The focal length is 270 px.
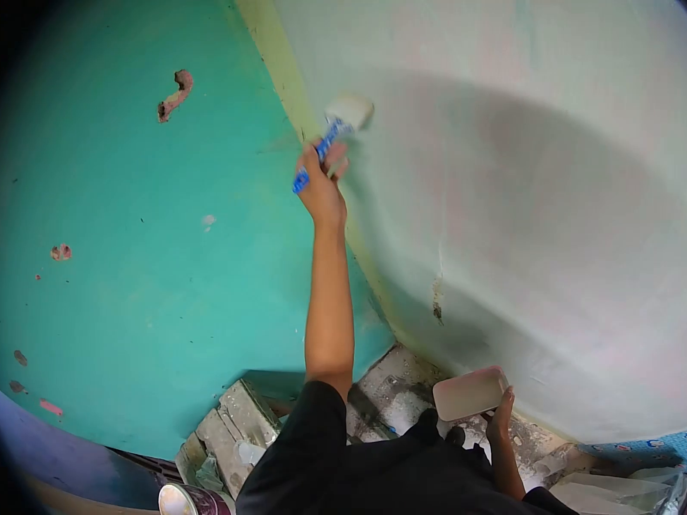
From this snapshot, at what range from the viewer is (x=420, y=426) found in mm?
1135

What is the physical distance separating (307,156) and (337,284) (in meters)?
0.20

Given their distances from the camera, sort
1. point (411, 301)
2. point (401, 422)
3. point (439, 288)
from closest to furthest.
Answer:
1. point (439, 288)
2. point (411, 301)
3. point (401, 422)

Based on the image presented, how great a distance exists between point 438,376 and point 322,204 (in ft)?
4.64

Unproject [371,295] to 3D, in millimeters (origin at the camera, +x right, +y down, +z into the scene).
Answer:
(118, 163, 1117)

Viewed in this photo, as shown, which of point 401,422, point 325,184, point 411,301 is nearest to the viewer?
point 325,184

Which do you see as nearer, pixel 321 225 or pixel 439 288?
pixel 321 225

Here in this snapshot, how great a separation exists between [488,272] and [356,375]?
119.8cm

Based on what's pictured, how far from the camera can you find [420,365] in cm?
150.6

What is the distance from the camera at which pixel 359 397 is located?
1514mm

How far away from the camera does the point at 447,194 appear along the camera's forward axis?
40.9 centimetres

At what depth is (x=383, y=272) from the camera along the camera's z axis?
907 millimetres

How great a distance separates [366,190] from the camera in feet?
1.93

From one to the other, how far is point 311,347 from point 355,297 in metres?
0.67

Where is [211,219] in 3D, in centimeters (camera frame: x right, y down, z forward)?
(-32.2, -9.4, 58.2)

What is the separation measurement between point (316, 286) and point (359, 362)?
1106 millimetres

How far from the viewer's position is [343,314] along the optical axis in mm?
410

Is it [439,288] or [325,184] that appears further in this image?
[439,288]

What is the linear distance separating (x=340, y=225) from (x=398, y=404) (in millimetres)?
1385

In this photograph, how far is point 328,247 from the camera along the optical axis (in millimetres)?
397

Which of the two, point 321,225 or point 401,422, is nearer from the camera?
point 321,225

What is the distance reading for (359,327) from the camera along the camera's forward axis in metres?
1.19

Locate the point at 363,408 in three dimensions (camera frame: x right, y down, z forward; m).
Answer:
(0.103, 0.930, 1.443)
